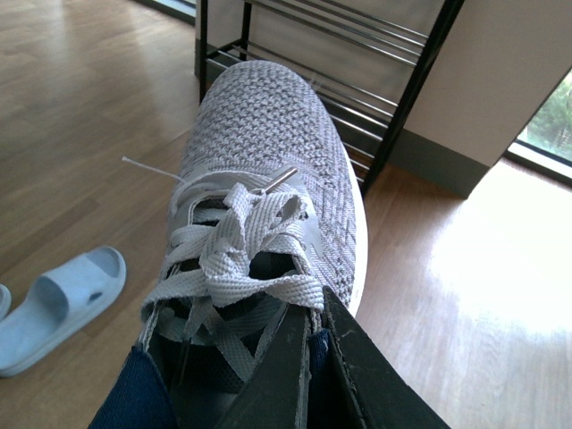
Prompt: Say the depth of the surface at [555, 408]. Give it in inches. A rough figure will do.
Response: 25

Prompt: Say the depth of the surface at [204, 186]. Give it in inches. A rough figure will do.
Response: 5

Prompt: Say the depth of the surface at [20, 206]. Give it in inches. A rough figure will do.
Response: 29

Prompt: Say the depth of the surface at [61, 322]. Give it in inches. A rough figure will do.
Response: 22

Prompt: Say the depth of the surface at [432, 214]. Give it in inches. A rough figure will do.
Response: 37

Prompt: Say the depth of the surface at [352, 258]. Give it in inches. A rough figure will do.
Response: 5

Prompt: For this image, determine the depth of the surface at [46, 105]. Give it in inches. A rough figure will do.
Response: 39

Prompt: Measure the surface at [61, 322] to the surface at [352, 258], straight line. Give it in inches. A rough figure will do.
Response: 23

